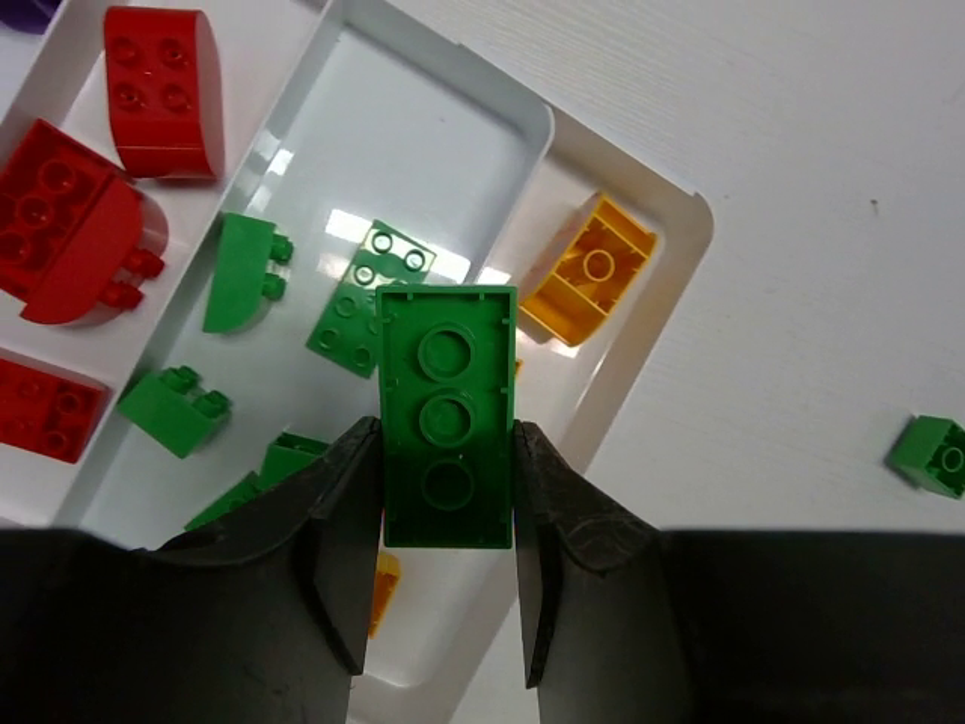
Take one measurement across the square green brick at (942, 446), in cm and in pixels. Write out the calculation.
Actual size ≈ 3.6 cm
Edges: (919, 484), (956, 426)
Size in pixels = √((956 − 919)² + (484 − 426)²) = 69 px
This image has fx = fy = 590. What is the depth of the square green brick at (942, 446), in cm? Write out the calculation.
Depth = focal length × actual size / size in pixels = 590 × 3.6 / 69 = 30.8 cm
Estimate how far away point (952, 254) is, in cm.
32.6
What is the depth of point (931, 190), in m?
0.321
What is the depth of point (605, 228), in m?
0.244
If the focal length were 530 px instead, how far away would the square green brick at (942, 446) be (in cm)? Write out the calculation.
Depth = focal length × actual size / size in pixels = 530 × 3.6 / 69 = 27.7 cm
